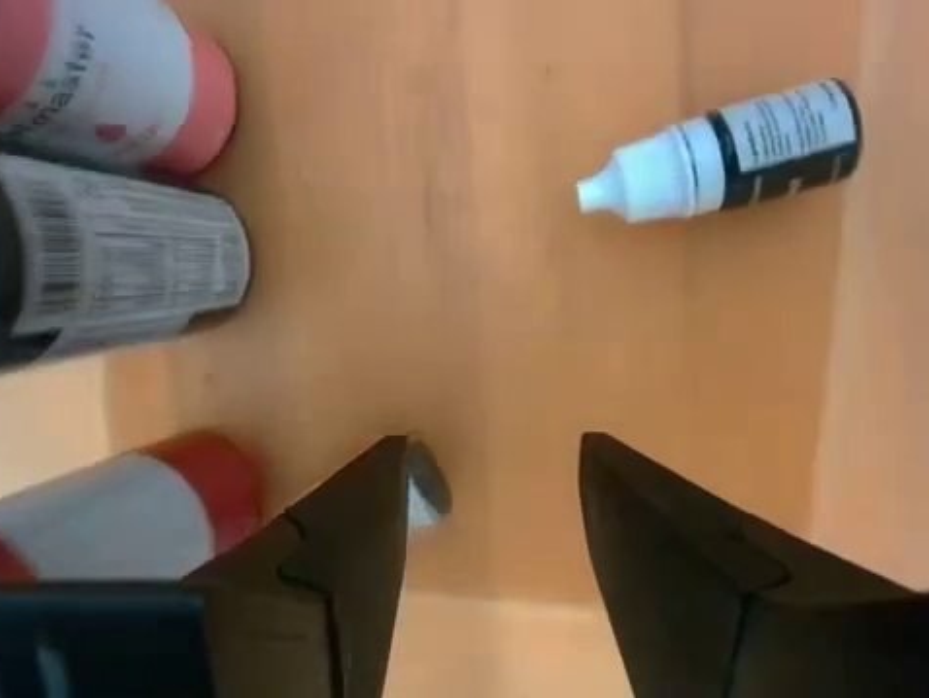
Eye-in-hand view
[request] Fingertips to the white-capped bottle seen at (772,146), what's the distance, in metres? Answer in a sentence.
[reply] The white-capped bottle seen at (772,146) sits 0.073 metres from the gripper's fingertips.
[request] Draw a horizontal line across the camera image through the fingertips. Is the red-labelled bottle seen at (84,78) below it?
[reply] No.
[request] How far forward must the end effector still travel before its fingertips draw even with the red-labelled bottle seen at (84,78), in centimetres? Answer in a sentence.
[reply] The fingertips would draw even with the red-labelled bottle seen at (84,78) after a forward move of 0.6 centimetres.
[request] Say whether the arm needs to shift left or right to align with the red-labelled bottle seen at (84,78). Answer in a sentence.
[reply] Horizontally, the red-labelled bottle seen at (84,78) is offset from the gripper to the left.
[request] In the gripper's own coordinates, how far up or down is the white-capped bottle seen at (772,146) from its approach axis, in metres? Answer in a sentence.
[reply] For the arm to point straight at the white-capped bottle seen at (772,146), its up/down shift in the gripper frame is 0.052 metres up.
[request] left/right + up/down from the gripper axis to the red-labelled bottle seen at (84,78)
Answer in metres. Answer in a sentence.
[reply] In the gripper's frame, pointing the fingers straight at the red-labelled bottle seen at (84,78) calls for a shift of 0.064 metres left and 0.063 metres up.
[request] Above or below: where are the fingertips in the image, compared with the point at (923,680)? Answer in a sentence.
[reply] In the image, the fingertips are above the point at (923,680).
